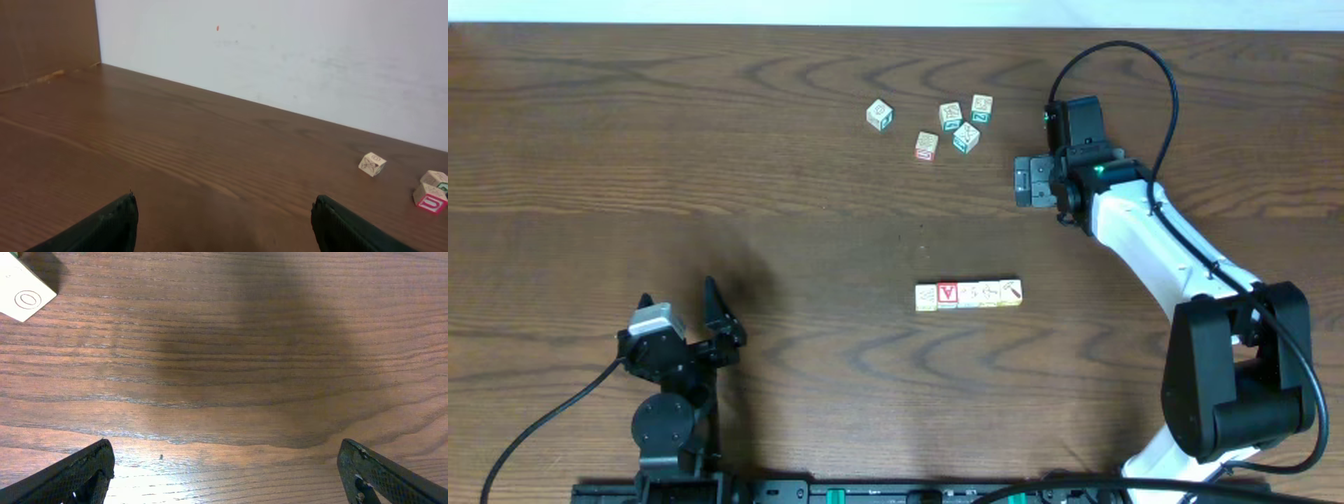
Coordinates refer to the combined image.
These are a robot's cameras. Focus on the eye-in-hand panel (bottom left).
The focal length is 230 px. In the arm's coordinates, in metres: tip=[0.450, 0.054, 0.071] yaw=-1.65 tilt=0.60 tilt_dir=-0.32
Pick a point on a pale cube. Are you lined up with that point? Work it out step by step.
Pale cube: pixel (25, 294)
Going straight down, the gripper lands at: (204, 438)
Gap right in the image ≈ -0.123 m
Gap up in the image ≈ 0.095 m
Image right, in the arm's axes = (cos(yaw), sin(yaw)) = (cos(-1.65), sin(-1.65)) = (-0.079, -0.997)
Image up, in the arm's axes = (-sin(yaw), cos(yaw)) = (0.997, -0.079)
Move = gap right × image right + gap up × image up = -0.123 × (-0.079, -0.997) + 0.095 × (0.997, -0.079) = (0.104, 0.115) m
Goal = tip + move = (0.450, 0.054) + (0.104, 0.115) = (0.554, 0.169) m
Length of the move = √(0.104² + 0.115²) = 0.155 m
Lined up (within 0.02 m)? 0.155 ≥ 0.02, so no
